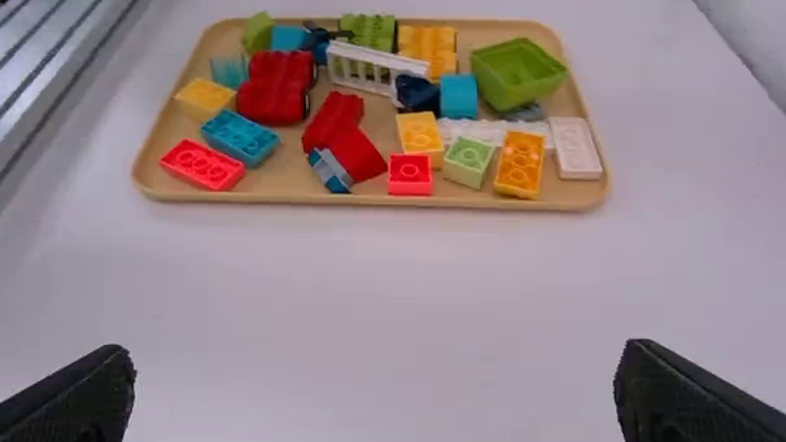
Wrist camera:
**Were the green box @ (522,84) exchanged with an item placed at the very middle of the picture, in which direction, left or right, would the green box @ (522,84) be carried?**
left

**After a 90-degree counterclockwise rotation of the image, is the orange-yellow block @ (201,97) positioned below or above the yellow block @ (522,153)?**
below

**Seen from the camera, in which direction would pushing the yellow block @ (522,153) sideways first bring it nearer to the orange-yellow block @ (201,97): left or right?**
left

